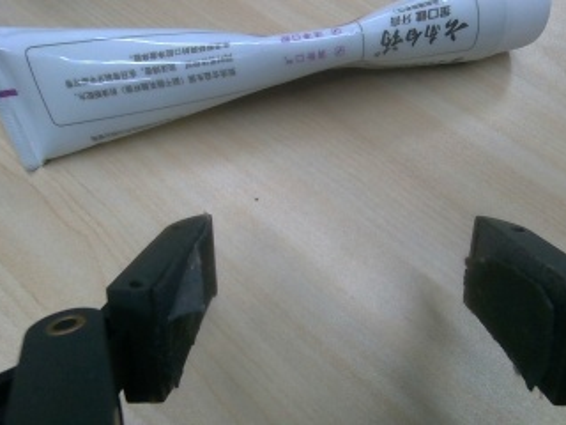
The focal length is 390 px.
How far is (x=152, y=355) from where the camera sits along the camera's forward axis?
65 mm

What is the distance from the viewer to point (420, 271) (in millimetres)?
124

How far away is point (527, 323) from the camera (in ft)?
0.23

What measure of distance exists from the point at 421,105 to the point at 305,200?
0.207ft

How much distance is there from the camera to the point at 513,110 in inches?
5.82

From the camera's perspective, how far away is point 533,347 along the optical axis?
69mm

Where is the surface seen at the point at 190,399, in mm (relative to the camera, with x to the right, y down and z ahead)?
(-27, 54, 113)

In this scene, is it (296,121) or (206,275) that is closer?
(206,275)

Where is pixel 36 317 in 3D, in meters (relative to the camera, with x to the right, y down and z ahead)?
(-0.077, 0.033, 0.124)

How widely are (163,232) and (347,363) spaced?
0.221 feet

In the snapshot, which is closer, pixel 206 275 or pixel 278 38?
pixel 206 275

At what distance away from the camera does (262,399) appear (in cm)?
11.2

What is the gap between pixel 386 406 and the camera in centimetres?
10.9

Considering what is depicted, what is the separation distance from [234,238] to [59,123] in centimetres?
7.0

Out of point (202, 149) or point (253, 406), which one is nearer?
point (253, 406)

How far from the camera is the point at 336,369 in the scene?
114 millimetres

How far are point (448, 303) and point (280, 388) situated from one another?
5.8 cm

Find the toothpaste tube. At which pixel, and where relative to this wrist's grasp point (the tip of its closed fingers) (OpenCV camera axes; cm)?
(259, 62), offset (-2.3, -5.5, 1.3)
